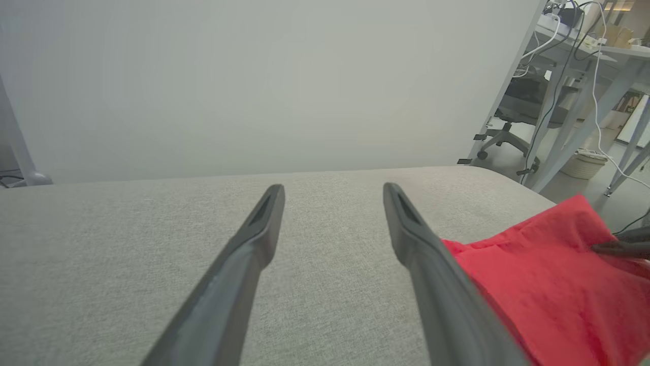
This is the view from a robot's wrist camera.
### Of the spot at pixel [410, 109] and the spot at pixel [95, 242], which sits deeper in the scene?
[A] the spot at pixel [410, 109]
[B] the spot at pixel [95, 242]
A

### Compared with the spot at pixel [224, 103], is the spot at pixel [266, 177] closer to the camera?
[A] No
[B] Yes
B

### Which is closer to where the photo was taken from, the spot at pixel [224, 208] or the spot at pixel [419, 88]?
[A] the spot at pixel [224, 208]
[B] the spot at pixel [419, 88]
A

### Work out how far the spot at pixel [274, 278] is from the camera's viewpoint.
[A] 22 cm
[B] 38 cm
A

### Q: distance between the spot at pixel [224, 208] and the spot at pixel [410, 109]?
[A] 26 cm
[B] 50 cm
B

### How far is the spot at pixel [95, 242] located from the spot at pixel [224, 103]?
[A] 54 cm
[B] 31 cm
B

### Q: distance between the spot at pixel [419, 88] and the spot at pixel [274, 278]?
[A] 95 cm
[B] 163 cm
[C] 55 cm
C

